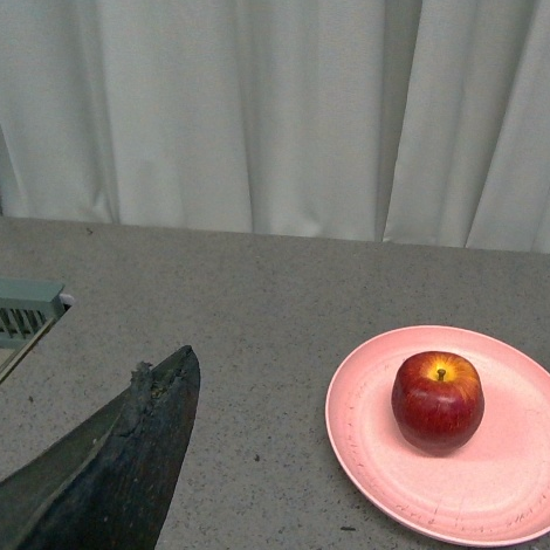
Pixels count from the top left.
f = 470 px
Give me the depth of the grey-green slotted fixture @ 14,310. 56.6 centimeters
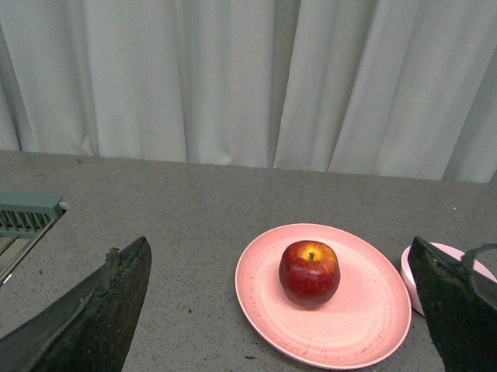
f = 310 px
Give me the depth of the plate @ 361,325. 38.2 centimeters
